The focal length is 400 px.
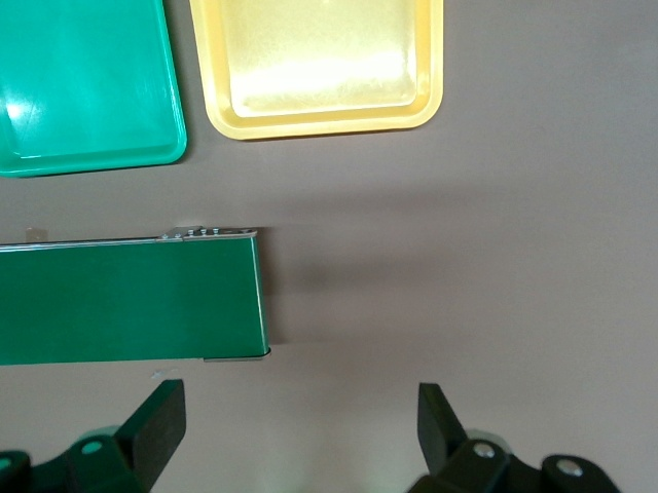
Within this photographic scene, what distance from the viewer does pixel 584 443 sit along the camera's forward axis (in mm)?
595

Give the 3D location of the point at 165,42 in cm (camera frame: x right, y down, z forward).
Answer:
(-18.5, -22.8, 43.8)

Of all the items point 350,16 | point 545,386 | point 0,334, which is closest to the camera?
point 350,16

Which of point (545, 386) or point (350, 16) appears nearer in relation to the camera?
point (350, 16)

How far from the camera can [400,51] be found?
17.73 inches

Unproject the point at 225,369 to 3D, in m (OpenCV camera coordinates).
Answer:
(-0.154, 0.176, 0.575)

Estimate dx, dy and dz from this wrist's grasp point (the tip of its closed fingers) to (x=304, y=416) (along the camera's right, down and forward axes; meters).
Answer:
(-0.029, 0.193, 0.431)

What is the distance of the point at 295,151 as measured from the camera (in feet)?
1.593

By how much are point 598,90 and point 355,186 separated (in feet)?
0.992

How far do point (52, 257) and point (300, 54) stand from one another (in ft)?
1.216

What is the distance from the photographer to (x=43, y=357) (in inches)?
19.54

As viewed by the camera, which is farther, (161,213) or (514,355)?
(514,355)

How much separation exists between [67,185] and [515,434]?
0.720m

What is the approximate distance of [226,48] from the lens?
454 mm

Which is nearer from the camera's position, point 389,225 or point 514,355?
point 389,225

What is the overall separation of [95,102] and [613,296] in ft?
2.315

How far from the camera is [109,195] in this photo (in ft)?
1.667

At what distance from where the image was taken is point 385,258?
0.521 m

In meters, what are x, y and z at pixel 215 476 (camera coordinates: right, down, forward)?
(-0.186, 0.366, 0.633)

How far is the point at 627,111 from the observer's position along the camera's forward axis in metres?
0.462

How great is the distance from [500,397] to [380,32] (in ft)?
1.694

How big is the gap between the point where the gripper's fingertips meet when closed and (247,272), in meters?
0.311

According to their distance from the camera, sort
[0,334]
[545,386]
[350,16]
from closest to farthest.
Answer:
1. [350,16]
2. [0,334]
3. [545,386]

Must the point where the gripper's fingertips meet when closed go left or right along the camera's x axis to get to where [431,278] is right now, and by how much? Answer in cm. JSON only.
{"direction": "right", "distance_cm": 14.3}

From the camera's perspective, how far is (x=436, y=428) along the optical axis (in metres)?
0.121

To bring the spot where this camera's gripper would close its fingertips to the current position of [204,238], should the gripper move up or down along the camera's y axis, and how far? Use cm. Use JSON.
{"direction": "up", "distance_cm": 7.0}

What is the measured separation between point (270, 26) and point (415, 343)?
441 millimetres
